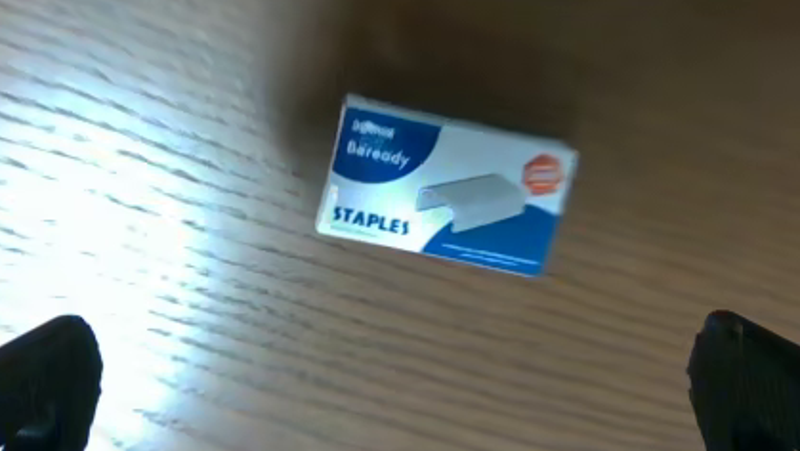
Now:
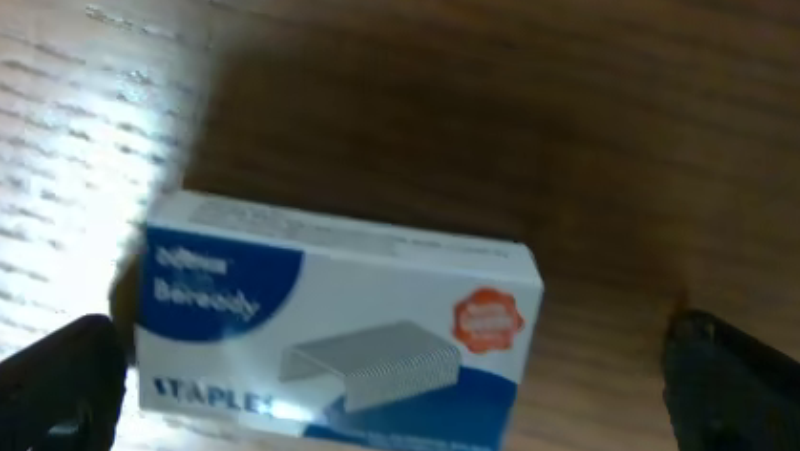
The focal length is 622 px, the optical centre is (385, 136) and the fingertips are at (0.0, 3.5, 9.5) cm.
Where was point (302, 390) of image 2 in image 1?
[427, 217]
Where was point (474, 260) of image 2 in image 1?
[534, 141]
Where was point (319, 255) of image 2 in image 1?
[449, 130]
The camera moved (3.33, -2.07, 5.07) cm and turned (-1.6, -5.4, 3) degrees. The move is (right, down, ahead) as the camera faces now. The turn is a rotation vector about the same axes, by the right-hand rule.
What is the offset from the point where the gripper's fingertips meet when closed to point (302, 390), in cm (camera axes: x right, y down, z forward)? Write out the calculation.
In image 1: (427, 217)
Lens distortion: small
Without the rotation = (427, 217) rotated by (1.6, 5.4, -3) degrees = (490, 196)
Parallax in y = 196 - 390 = -194 px
Pixels from centre = 196 - 136 = 60 px
Depth = (focal length * move down - pixels from centre * move ahead) / parallax = (622 * (-2.07) - 60 * 5.07) / (-194) = (-1287.54 - 304.2) / (-194) = -1591.74 / (-194) = 8.2 cm
Right of the camera = (x - centre x) * depth / focal length = (302 - 385) * 8.2 / 622 = -1.1 cm
Down from the camera = (y - centre y) * depth / focal length = (390 - 136) * 8.2 / 622 = 3.3 cm
Offset = (right, down, depth) - fingertips = (-1.1, 3.3, 8.2) - (0.0, 3.5, 9.5) = (-1.1, -0.2, -1.3) cm
Between the fingers? yes
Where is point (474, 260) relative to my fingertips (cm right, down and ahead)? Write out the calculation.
In image 1: (534, 141)
Lens distortion: small
Without the rotation = (534, 141) rotated by (1.6, 5.4, -3) degrees = (597, 114)
Parallax in y = 114 - 260 = -146 px
Pixels from centre = 114 - 136 = -22 px
Depth = (focal length * move down - pixels from centre * move ahead) / parallax = (622 * (-2.07) - (-22) * 5.07) / (-146) = (-1287.54 - (-111.54)) / (-146) = -1176 / (-146) = 8.1 cm
Right of the camera = (x - centre x) * depth / focal length = (474 - 385) * 8.1 / 622 = 1.2 cm
Down from the camera = (y - centre y) * depth / focal length = (260 - 136) * 8.1 / 622 = 1.6 cm
Offset = (right, down, depth) - fingertips = (1.2, 1.6, 8.1) - (0.0, 3.5, 9.5) = (1.2, -1.9, -1.4) cm
Between the fingers? no
